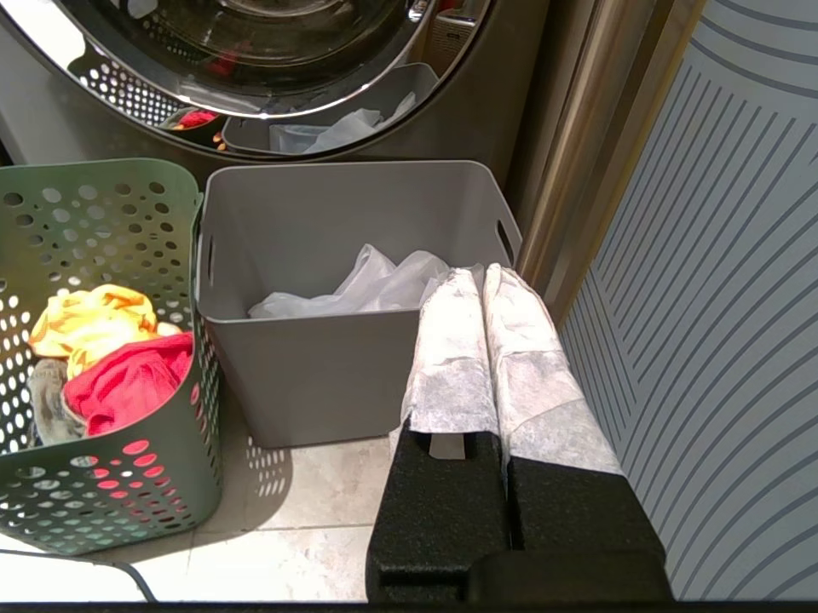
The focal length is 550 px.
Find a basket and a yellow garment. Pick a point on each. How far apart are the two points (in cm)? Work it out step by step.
Basket: at (29, 232), depth ≈ 66.4 cm
Yellow garment: at (97, 320), depth ≈ 69.4 cm
Offset across the image ≈ 12.5 cm
Depth offset = 69.4 − 66.4 = 3.0 cm
Distance = √(offset across the image² + depth offset²) = √(12.5² + 3.0²) = 12.9 cm
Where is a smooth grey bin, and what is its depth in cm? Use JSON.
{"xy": [317, 369], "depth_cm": 60.7}
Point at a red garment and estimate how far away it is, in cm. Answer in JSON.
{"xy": [128, 384], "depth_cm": 57.8}
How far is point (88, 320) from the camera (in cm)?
69.6
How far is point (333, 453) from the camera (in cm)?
75.0
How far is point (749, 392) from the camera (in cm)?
25.6
